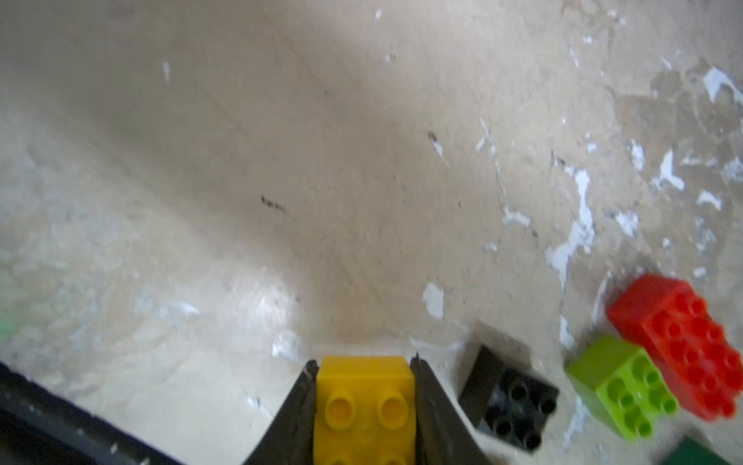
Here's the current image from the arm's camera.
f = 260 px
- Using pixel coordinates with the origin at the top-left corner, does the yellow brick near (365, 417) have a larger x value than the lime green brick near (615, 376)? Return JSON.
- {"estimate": "no"}
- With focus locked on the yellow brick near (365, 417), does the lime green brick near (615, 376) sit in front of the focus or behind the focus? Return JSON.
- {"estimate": "behind the focus"}
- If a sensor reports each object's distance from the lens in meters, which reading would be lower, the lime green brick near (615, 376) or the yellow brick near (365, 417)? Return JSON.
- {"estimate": "the yellow brick"}
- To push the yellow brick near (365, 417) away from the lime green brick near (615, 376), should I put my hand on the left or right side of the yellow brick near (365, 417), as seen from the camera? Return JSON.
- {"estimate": "right"}
